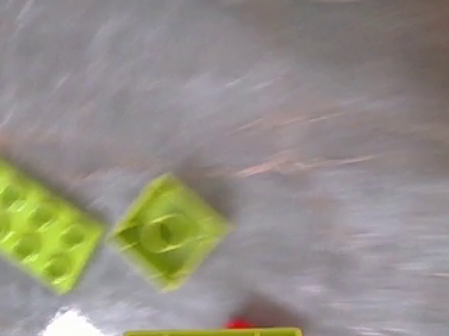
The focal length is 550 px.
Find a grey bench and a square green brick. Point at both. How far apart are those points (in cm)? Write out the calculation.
Grey bench: pixel (388, 220), depth ≈ 21.4 cm
Square green brick: pixel (168, 228), depth ≈ 20.9 cm
Difference in the image plane ≈ 8.6 cm
Depth difference = 21.4 - 20.9 = 0.5 cm
Straight-line distance = √(difference in the image plane² + depth difference²) = √(8.6² + 0.5²) = 8.6 cm
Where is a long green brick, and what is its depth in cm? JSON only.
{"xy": [24, 221], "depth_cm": 22.8}
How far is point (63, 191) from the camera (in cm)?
23.5
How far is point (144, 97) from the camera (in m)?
0.226
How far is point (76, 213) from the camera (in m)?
0.225
